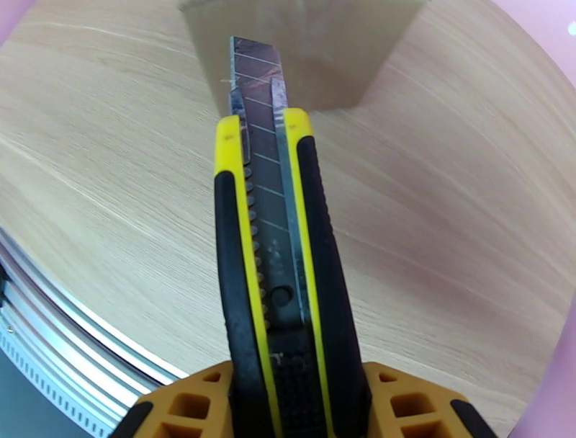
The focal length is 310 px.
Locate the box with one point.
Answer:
(339, 64)

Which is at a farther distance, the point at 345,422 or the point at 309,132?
the point at 309,132

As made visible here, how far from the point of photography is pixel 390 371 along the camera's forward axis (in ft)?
0.257

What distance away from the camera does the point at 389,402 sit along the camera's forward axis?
0.213 feet

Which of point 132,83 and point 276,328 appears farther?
point 132,83

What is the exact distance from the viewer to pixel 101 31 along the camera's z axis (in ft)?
0.820

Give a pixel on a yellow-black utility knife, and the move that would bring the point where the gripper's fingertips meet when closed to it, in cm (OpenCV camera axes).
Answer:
[271,237], offset (-0.9, -4.6, -0.9)

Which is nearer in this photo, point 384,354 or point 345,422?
point 345,422

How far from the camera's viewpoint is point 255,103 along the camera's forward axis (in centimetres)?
9.1

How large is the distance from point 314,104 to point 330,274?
23.7 centimetres

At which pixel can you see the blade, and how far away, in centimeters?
[252, 72], 9.2 centimeters

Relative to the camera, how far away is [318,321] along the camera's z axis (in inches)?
2.86

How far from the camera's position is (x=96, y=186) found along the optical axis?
246 mm

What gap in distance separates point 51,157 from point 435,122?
1.416 feet

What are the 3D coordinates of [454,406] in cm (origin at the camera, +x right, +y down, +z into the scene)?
(4.0, 4.6, 5.7)

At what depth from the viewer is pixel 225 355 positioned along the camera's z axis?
25.4cm

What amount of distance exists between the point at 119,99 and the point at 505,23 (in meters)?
0.600

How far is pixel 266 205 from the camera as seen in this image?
8.3 cm

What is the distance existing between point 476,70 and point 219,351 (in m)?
0.449

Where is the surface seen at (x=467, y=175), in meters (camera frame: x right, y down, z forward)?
(0.189, -0.056, 0.291)
